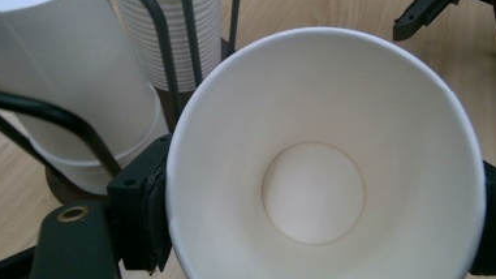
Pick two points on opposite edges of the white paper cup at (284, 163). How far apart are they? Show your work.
Actual size ≈ 7.0 cm
Edge pixels: (168, 164), (480, 162)
Apparent size = √((480 − 168)² + (164 − 162)²) = 312 px
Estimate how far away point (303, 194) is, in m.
0.109
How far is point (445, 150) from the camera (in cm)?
6.8
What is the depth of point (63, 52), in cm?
11.0
